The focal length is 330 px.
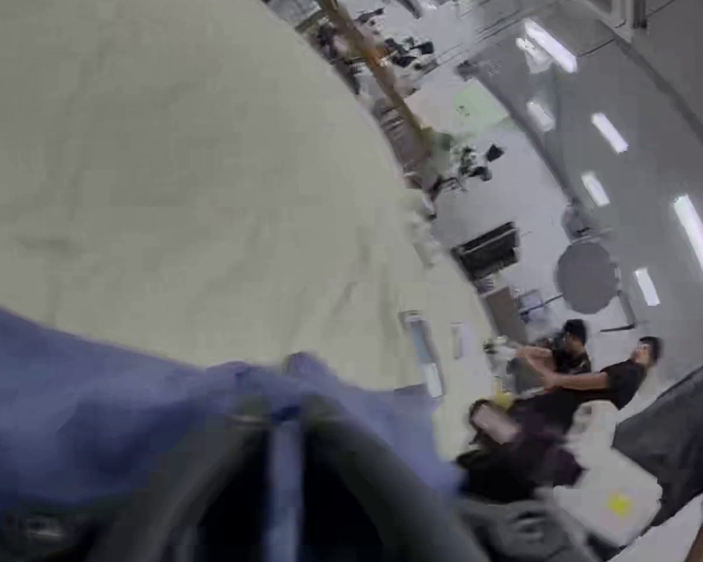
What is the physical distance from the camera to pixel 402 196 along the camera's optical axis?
91.7 cm

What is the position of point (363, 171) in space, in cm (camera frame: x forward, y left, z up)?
(66.1, -2.9, 22.2)

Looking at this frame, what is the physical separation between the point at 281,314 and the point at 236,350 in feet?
0.200

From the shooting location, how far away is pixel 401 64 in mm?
3892

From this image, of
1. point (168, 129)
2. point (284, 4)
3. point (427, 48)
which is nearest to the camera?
point (168, 129)

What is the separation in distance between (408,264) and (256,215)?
0.413 metres

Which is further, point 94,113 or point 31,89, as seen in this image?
point 94,113

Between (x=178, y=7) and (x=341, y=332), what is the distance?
0.451 meters

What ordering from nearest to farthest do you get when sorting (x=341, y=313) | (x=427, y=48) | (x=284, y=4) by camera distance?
(x=341, y=313), (x=284, y=4), (x=427, y=48)

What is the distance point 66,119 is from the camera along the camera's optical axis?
0.129 m

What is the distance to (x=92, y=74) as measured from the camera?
15.2 cm

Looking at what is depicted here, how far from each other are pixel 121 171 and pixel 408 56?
473.9 cm

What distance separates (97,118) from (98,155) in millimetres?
32

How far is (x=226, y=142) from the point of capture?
0.275m

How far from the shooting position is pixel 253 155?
309 millimetres

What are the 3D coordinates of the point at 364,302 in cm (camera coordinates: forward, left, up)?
(39.9, -1.6, -2.6)

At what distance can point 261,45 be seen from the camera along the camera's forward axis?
0.489 meters

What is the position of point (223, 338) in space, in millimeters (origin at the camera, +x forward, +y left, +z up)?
(192, 77, -36)

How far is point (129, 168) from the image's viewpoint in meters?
0.167

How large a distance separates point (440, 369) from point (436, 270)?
361 mm

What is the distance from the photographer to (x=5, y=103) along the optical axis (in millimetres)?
91

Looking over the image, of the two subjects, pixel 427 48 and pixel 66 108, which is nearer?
pixel 66 108

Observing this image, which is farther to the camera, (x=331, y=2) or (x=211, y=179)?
(x=331, y=2)
